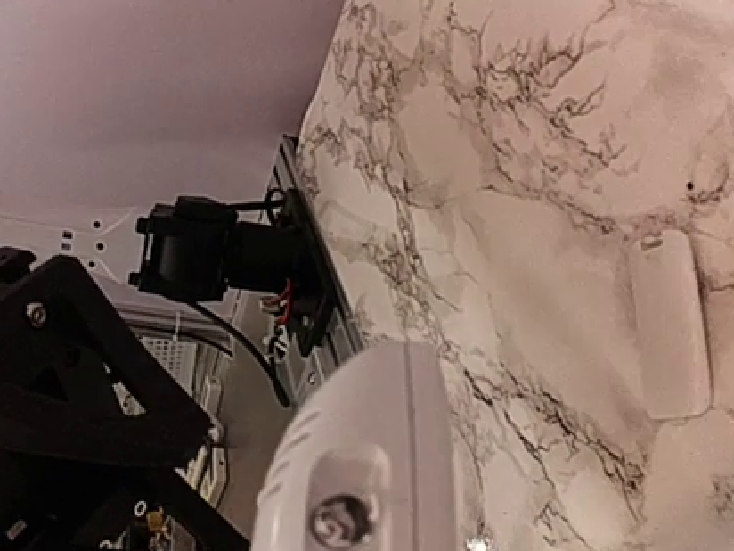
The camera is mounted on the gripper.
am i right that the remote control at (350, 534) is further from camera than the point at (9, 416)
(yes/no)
no

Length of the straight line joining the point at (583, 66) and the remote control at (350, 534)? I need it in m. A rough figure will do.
0.24

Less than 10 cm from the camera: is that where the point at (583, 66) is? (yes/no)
no

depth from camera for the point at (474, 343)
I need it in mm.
300

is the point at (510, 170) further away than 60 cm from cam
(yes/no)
no

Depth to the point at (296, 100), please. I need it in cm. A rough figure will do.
69

